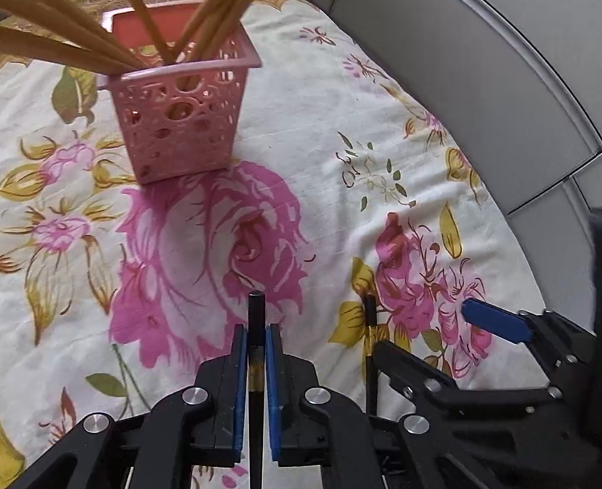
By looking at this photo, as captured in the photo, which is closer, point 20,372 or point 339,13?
point 20,372

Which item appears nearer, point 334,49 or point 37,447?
point 37,447

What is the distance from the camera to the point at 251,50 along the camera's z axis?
13.7 cm

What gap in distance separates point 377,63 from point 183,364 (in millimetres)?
869

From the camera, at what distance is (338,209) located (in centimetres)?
23.3

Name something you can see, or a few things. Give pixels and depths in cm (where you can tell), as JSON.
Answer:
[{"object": "black chopstick", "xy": [256, 434]}, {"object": "pink perforated basket", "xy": [181, 111], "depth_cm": 15.0}]

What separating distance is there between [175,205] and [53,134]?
5.12 inches

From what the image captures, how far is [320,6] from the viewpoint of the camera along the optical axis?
0.772m

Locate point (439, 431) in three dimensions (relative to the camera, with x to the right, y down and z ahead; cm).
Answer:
(3.7, 4.6, 6.5)

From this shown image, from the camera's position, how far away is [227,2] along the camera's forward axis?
0.128 m

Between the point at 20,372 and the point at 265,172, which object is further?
the point at 265,172

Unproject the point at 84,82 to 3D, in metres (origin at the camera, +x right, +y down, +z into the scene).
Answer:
(-0.190, -0.153, 0.211)

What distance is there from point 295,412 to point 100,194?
0.634ft

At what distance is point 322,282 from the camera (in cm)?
21.0

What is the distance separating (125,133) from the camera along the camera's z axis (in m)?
0.146

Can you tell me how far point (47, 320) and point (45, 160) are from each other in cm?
12.4

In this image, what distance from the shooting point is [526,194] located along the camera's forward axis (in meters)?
0.581

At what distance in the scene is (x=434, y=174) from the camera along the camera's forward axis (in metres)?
0.278
